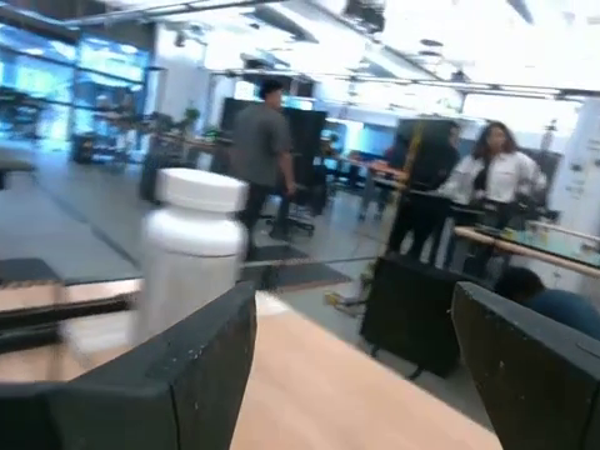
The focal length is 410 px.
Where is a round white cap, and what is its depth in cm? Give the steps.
Position in the image: (195, 189)
Opposite edges: (159, 183), (244, 197)
Span in the image = sqrt((244 - 159)**2 + (197 - 183)**2) = 86 px
Actual span ~ 5.6 cm
Distance from the camera = focal length * actual span / span in the image = 410 * 5.6 / 86 = 26.7 cm
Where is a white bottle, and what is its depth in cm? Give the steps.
Position in the image: (193, 238)
Opposite edges: (143, 254), (240, 263)
Span in the image = sqrt((240 - 143)**2 + (263 - 254)**2) = 97 px
Actual span ~ 6.1 cm
Distance from the camera = focal length * actual span / span in the image = 410 * 6.1 / 97 = 25.8 cm
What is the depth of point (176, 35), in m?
4.741
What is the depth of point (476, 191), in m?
2.779
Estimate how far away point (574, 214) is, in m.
3.611
